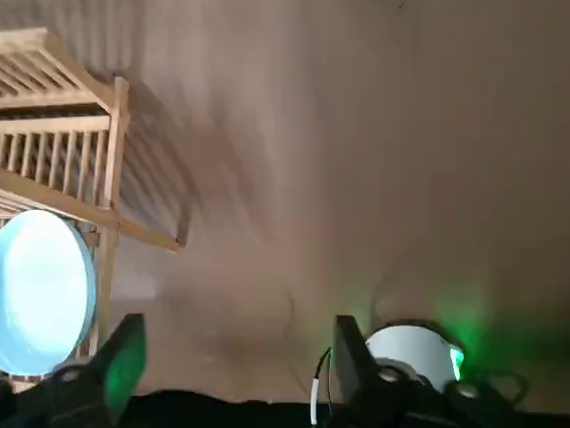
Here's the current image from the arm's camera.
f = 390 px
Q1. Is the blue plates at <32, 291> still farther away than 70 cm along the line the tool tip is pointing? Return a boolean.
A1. false

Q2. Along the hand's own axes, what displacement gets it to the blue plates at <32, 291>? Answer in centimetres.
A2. Move the gripper 28.3 cm to the left, 11.4 cm down and 32.0 cm forward.

